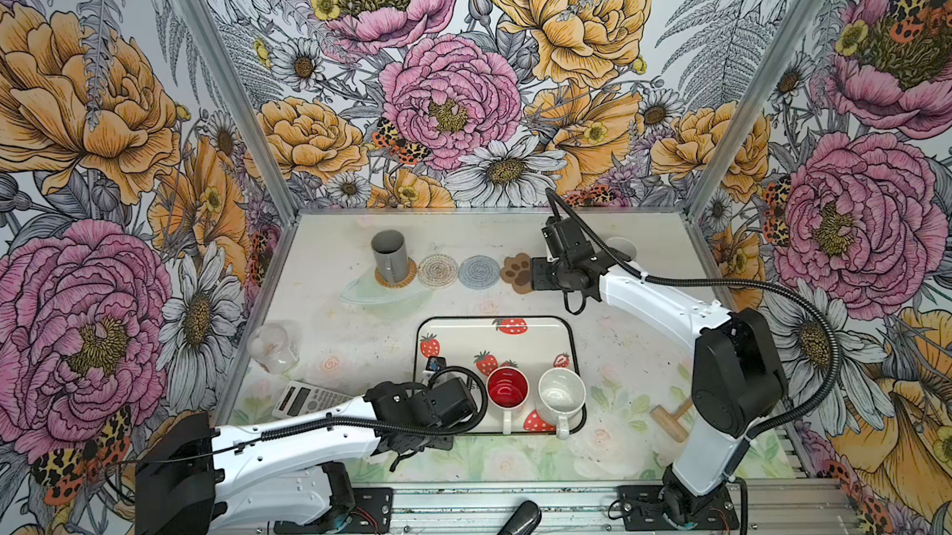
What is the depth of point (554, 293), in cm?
107.9
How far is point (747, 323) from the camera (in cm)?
49.4
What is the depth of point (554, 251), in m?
0.750
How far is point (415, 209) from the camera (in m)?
1.291
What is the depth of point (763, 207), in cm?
99.6
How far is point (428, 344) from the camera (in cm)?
96.3
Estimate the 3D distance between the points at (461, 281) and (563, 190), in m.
0.416
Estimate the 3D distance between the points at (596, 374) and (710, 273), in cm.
47.2
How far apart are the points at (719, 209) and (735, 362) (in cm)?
81.7
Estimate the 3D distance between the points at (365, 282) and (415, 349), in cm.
25.0
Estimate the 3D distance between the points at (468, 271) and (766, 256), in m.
0.704
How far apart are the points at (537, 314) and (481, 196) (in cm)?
41.2
